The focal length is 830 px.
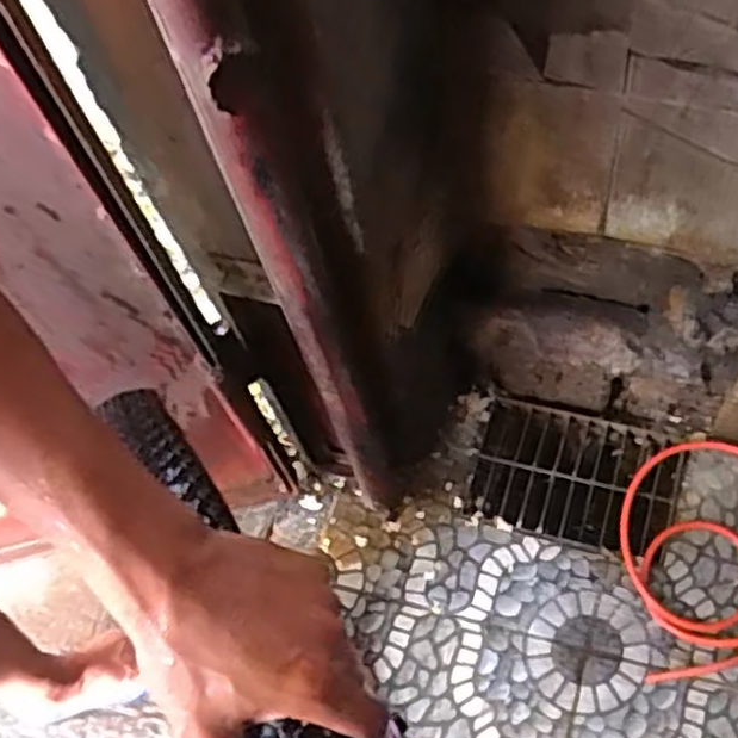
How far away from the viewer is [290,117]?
0.675 m

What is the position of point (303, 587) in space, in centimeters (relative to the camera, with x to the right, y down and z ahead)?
(-3.0, 11.0, 41.8)

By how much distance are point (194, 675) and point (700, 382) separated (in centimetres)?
82.9

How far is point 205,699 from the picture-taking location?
0.385 metres

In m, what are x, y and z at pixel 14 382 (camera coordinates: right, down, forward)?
(-0.146, 0.009, 0.396)

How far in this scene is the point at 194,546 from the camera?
405 millimetres

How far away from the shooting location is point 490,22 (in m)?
0.816

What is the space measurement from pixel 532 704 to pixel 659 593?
228 millimetres

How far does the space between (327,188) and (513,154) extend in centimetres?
29.1

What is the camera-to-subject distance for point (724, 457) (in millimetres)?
1123

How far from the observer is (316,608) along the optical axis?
0.406m

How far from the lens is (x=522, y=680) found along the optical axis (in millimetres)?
1019

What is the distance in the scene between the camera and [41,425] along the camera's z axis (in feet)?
1.293

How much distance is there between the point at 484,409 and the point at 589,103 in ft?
1.661

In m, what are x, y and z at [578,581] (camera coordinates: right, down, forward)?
(0.288, 0.292, 1.077)

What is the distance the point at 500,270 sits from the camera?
113.1 centimetres

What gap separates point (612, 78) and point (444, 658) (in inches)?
28.27

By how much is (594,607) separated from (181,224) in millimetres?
683
